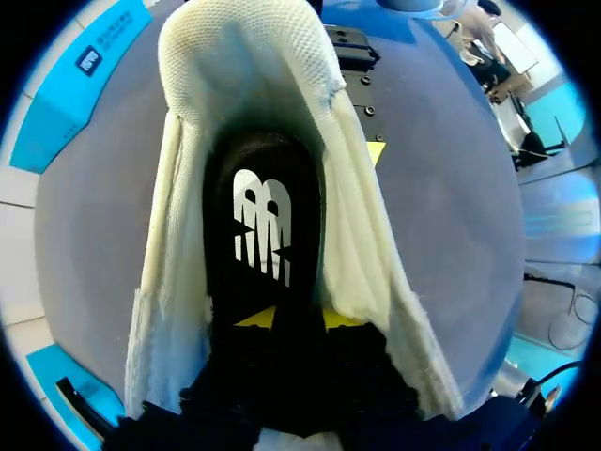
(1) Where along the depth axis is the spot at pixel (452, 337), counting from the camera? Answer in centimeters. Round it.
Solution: 13 cm
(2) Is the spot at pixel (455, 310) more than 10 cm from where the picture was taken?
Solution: yes
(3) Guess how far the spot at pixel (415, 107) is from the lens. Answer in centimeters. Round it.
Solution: 14 cm
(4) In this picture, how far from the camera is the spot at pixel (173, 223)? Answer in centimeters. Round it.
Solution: 6 cm
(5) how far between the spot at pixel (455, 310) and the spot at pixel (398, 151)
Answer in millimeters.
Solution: 159 mm
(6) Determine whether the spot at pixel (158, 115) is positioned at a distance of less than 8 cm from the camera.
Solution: no
